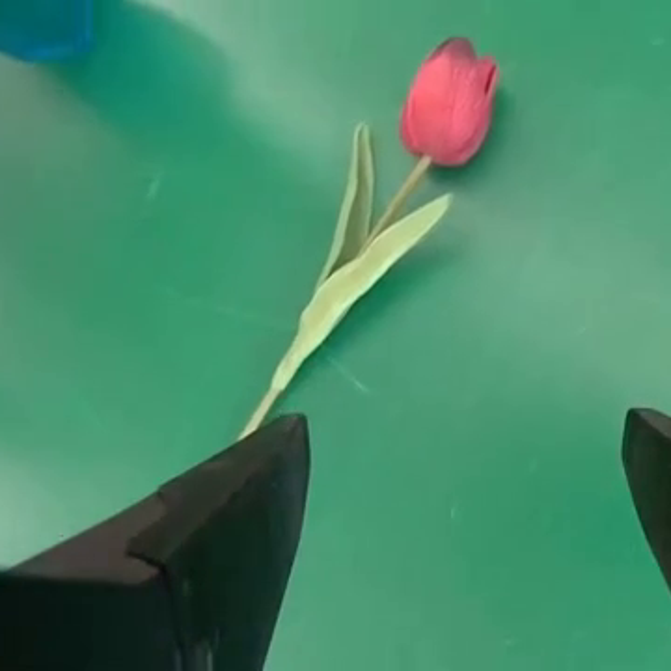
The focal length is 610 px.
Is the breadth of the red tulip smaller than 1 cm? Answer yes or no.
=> No.
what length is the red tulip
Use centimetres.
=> 4.6 cm.
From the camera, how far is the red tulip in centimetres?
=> 22.9 cm.
